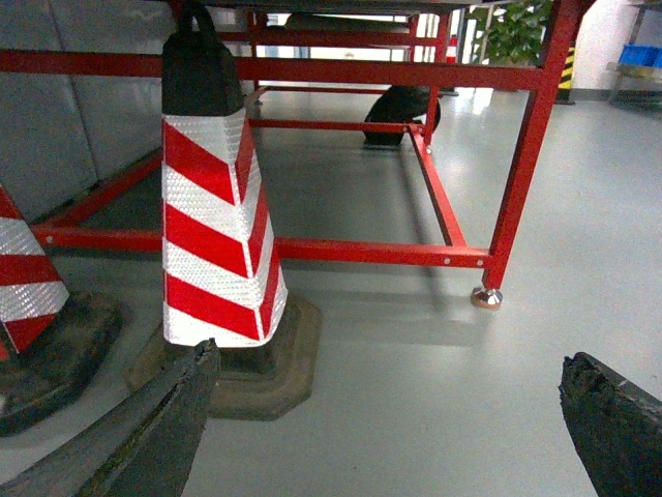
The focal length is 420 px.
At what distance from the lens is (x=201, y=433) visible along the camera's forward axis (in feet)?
0.29

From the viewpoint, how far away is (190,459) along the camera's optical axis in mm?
88

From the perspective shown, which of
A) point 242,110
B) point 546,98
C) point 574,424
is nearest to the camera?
point 574,424

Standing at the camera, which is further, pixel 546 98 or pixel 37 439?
pixel 546 98

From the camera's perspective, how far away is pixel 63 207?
136.5 centimetres

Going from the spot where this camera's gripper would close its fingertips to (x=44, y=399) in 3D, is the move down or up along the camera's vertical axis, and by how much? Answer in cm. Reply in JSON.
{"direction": "down", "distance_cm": 23.3}

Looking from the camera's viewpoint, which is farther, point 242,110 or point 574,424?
point 242,110

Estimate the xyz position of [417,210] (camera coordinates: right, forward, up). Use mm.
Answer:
(309, 1617, 183)

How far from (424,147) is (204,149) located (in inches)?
55.57

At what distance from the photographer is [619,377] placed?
0.288ft

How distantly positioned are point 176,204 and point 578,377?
2.213ft

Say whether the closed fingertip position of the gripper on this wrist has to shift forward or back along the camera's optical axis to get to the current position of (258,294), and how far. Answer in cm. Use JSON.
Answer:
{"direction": "forward", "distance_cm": 64.5}

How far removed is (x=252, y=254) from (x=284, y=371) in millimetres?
262

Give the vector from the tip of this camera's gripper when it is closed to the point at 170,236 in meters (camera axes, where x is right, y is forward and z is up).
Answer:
(-0.294, 0.591, 0.058)

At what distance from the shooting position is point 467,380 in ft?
2.83

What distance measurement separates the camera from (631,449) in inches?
3.00

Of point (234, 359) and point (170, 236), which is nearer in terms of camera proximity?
point (170, 236)

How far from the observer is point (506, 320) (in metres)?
1.04

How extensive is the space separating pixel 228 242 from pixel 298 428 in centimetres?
36.2

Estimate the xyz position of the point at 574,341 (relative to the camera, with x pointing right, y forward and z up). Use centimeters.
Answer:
(56.2, 97.0, -20.1)

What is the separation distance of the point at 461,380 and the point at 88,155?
145.9 cm

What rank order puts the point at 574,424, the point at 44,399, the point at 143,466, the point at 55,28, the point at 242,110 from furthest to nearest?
the point at 55,28, the point at 44,399, the point at 242,110, the point at 574,424, the point at 143,466

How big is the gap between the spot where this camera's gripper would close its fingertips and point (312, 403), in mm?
749

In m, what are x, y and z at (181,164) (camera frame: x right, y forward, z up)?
(-0.249, 0.646, 0.147)

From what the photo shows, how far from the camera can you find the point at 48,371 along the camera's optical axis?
769 mm

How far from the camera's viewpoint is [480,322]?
102.7 centimetres
